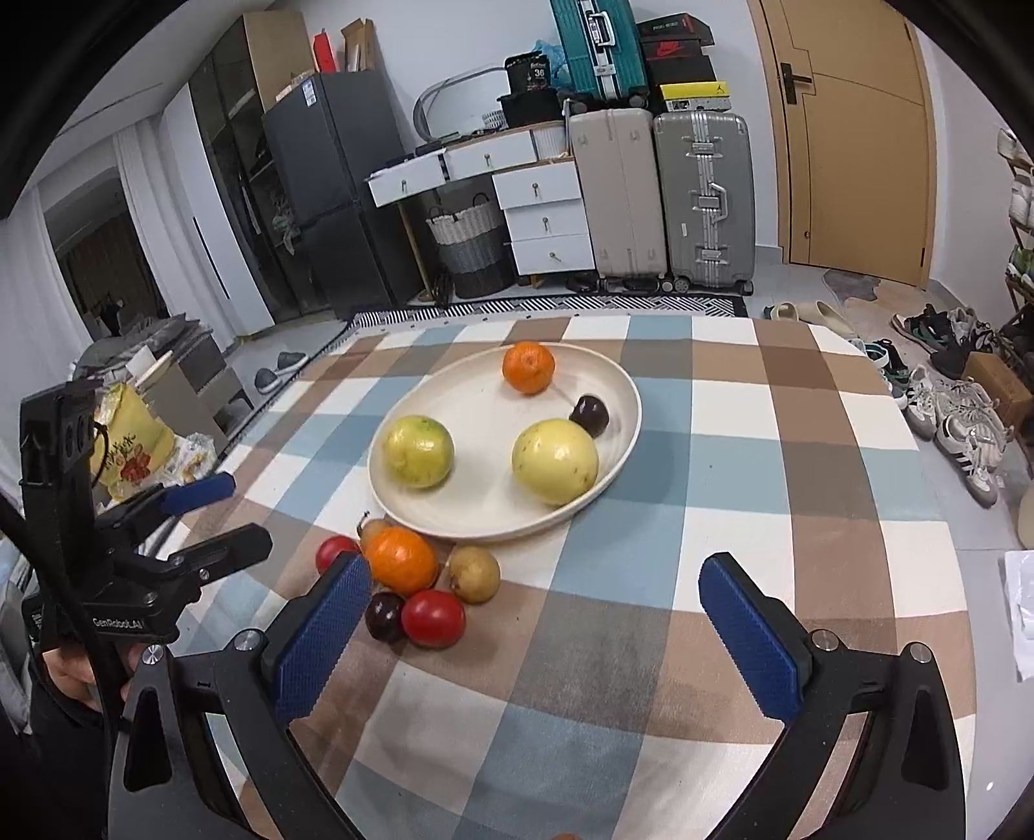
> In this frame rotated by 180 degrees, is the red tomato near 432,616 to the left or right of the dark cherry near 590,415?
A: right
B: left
A
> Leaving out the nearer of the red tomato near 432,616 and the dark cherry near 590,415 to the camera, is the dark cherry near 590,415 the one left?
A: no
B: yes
B
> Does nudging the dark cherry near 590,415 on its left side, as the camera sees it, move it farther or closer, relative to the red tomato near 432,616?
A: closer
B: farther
B
